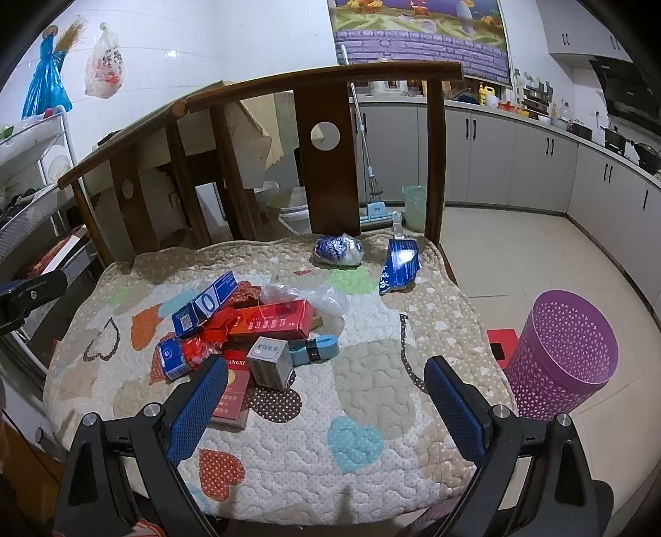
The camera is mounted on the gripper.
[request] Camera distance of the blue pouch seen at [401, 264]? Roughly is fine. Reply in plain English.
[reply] Along the camera's viewing axis, the blue pouch seen at [401, 264] is 15 inches out.
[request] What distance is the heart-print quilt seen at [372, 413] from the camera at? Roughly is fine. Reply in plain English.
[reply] The depth of the heart-print quilt seen at [372, 413] is 9 inches.
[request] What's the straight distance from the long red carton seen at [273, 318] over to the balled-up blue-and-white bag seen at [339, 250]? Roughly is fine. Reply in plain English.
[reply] The real-world distance between the long red carton seen at [273, 318] and the balled-up blue-and-white bag seen at [339, 250] is approximately 7 inches.
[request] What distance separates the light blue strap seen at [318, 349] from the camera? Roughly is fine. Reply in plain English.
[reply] The depth of the light blue strap seen at [318, 349] is 11 inches.
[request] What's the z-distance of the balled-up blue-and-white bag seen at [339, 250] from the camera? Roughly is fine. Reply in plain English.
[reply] The distance from the camera to the balled-up blue-and-white bag seen at [339, 250] comes out to 17 inches.
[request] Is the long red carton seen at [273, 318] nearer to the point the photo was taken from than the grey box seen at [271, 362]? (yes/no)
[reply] no
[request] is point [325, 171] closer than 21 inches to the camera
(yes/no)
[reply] yes
